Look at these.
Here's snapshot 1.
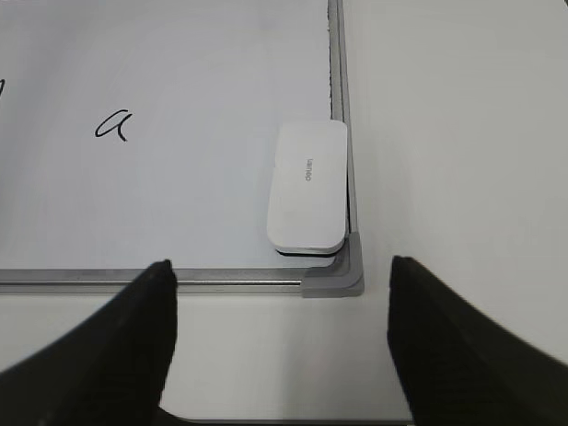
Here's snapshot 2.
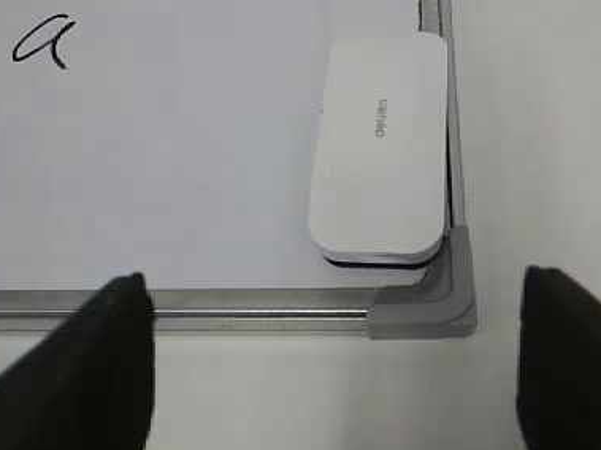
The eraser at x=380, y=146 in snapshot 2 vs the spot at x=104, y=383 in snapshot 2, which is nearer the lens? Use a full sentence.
Of the eraser at x=380, y=146 in snapshot 2 and the spot at x=104, y=383 in snapshot 2, the one in front from the camera's view is the spot at x=104, y=383 in snapshot 2.
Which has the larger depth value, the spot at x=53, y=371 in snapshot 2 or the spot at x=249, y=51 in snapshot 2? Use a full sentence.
In terms of distance to the camera, between the spot at x=53, y=371 in snapshot 2 and the spot at x=249, y=51 in snapshot 2 the larger belongs to the spot at x=249, y=51 in snapshot 2.
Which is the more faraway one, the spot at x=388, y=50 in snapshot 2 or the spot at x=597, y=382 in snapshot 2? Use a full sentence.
From the camera's viewpoint, the farther of the spot at x=388, y=50 in snapshot 2 and the spot at x=597, y=382 in snapshot 2 is the spot at x=388, y=50 in snapshot 2.
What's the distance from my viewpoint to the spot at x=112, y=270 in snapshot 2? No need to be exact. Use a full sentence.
The distance between the lens and the spot at x=112, y=270 in snapshot 2 is 379 mm.
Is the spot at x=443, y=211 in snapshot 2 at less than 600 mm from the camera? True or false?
true
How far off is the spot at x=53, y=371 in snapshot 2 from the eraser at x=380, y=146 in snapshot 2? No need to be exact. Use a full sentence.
The segment joining the eraser at x=380, y=146 in snapshot 2 and the spot at x=53, y=371 in snapshot 2 has a length of 300 mm.
